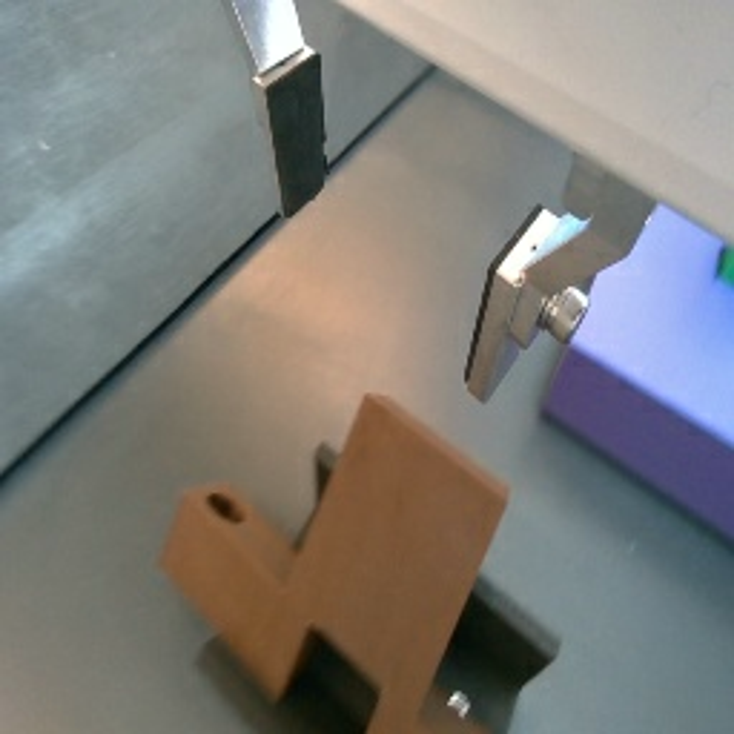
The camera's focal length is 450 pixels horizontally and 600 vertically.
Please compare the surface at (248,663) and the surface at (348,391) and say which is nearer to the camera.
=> the surface at (248,663)
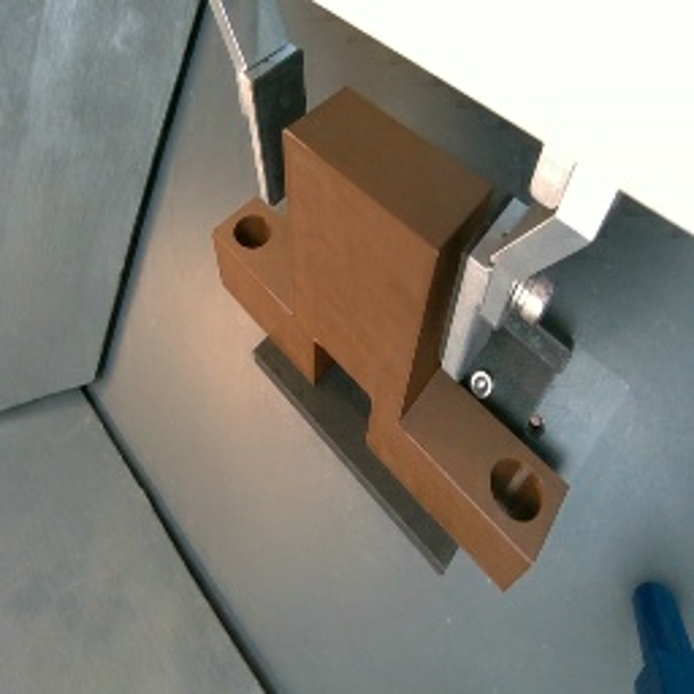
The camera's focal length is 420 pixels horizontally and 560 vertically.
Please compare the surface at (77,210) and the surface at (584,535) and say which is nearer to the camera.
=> the surface at (584,535)
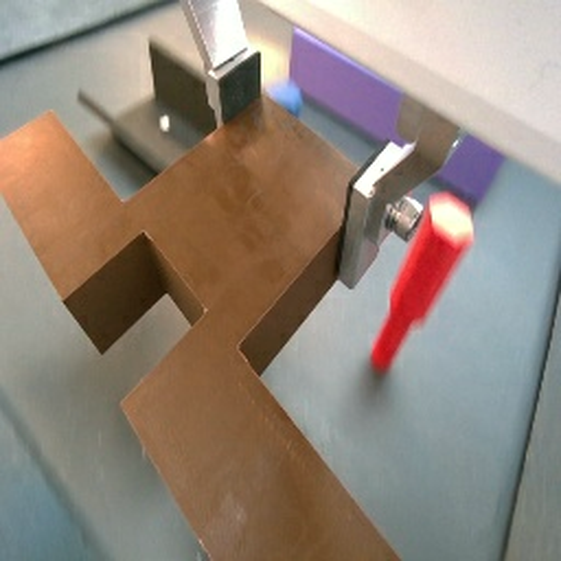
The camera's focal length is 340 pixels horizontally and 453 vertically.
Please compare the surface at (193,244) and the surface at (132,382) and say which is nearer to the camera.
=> the surface at (193,244)
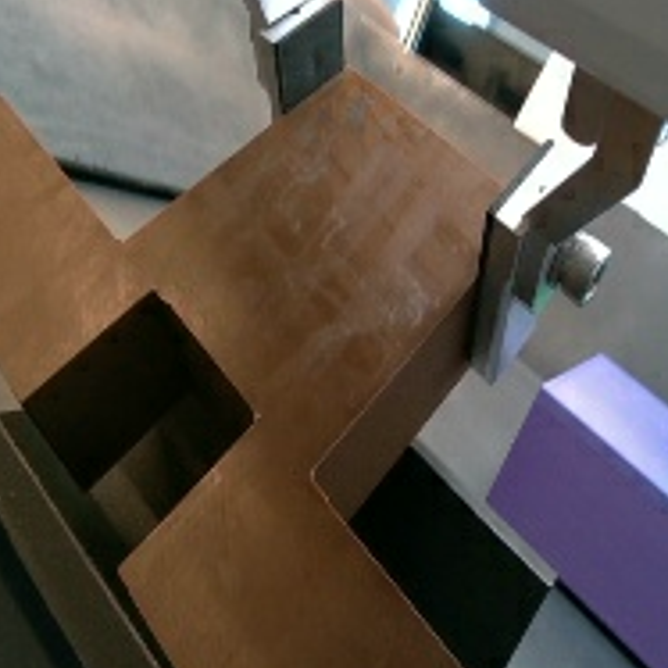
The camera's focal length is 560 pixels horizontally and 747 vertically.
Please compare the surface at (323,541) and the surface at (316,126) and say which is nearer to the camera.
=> the surface at (323,541)
